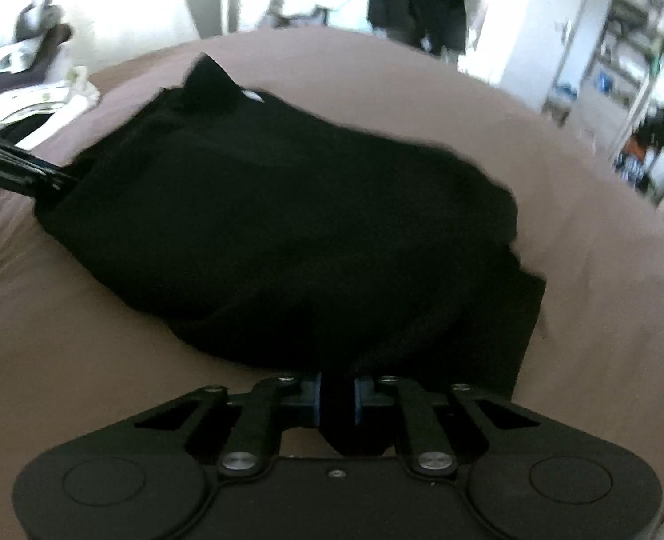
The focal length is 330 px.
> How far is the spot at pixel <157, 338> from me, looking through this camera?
15.9 cm
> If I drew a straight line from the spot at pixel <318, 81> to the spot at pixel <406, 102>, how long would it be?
12.6 cm
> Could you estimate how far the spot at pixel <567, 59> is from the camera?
182.7 cm
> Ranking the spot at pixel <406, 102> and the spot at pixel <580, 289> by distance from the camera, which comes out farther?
The spot at pixel <406, 102>
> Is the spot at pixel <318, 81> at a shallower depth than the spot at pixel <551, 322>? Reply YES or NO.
NO
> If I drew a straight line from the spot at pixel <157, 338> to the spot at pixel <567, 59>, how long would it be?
322.3 cm
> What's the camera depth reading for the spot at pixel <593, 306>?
20.8 cm
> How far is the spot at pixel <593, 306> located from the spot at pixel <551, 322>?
6.1 cm
